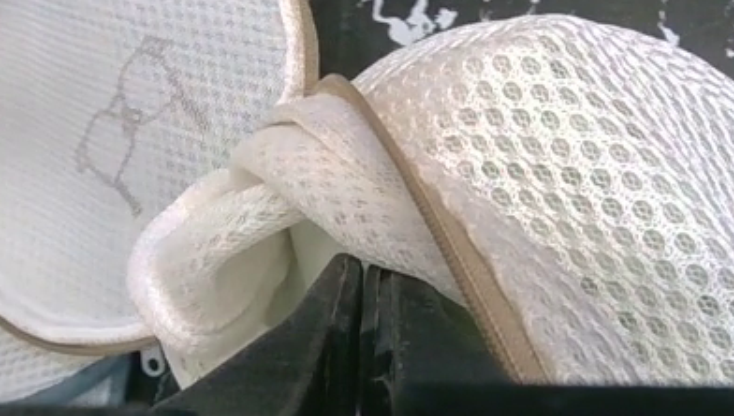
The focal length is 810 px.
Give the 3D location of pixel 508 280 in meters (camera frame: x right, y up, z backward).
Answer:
(0.020, -0.010, -0.116)

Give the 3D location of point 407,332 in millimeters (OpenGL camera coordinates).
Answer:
(5, -16, -106)

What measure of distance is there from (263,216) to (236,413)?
7.4cm

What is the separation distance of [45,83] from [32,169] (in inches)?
1.21

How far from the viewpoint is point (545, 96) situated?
0.134 m

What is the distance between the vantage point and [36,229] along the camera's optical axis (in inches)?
11.24

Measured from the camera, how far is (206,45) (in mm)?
252

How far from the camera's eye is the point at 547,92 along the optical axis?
134 mm

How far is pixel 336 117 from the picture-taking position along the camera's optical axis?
0.141m

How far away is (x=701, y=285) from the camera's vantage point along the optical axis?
124mm

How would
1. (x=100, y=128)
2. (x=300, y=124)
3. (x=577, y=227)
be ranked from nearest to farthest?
1. (x=577, y=227)
2. (x=300, y=124)
3. (x=100, y=128)

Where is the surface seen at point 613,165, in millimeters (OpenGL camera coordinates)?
(40, 7, -130)

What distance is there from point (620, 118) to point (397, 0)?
0.172 metres

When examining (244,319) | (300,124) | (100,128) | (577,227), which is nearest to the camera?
(577,227)

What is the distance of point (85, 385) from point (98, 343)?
0.027 metres

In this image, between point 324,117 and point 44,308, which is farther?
point 44,308

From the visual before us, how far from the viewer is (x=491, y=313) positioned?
110mm

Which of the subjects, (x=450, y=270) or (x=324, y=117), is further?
(x=324, y=117)

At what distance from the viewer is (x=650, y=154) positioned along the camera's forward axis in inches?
5.19

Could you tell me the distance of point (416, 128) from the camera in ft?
0.446

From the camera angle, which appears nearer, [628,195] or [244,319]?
[628,195]

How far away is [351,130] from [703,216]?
0.196 feet
